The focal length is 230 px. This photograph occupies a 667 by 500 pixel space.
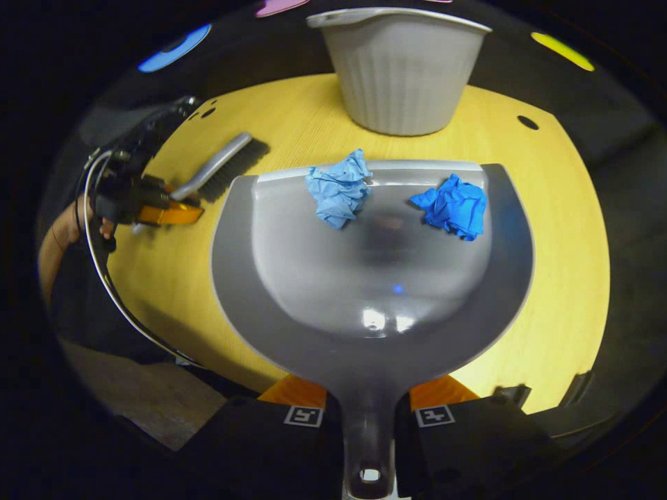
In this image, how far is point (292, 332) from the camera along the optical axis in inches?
5.87

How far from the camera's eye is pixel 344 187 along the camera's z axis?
0.17 meters

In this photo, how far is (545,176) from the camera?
175mm

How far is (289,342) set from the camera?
136 millimetres

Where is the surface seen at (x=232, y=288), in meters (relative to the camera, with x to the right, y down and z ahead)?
(-0.075, 0.031, 0.150)

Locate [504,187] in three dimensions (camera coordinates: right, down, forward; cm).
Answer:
(13.4, -5.9, 13.2)

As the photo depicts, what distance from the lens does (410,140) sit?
23.0cm

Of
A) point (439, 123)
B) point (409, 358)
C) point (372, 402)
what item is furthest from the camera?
point (439, 123)

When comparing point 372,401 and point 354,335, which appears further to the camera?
point 354,335

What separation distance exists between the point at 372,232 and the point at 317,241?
0.154 feet

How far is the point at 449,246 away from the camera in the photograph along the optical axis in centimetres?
15.9

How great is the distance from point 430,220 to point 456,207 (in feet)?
0.08

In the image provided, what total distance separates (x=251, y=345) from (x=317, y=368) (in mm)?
41

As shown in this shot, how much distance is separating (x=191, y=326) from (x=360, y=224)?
0.854ft

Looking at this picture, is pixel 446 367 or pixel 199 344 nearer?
pixel 446 367

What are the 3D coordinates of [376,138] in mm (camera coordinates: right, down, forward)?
(49, -157, 240)

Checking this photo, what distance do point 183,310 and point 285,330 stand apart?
20.2 cm

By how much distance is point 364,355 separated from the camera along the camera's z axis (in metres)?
0.13

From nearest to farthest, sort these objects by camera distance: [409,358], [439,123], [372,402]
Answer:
[372,402] < [409,358] < [439,123]

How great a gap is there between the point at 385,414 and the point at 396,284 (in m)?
0.11

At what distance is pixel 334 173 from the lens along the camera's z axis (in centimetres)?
17.4

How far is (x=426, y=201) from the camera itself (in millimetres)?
160
